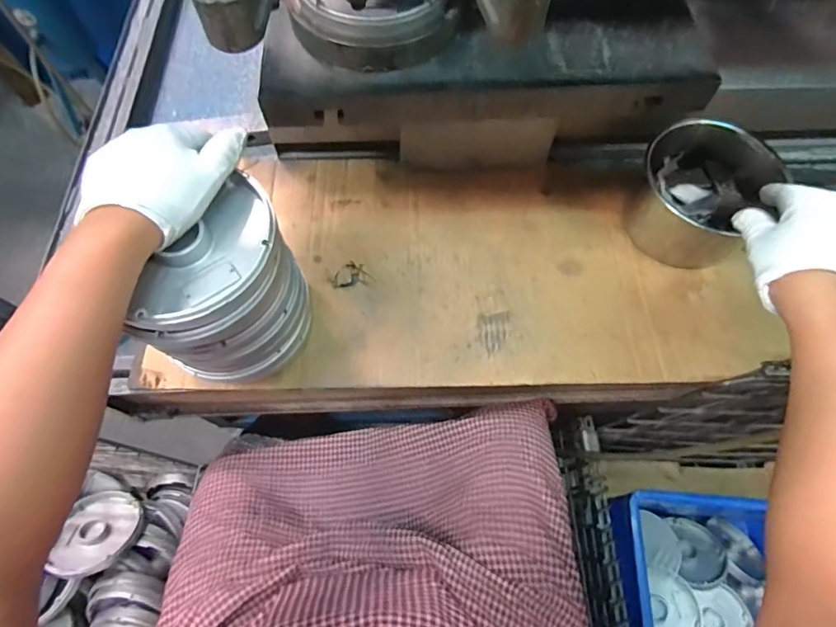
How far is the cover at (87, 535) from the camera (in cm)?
77.3
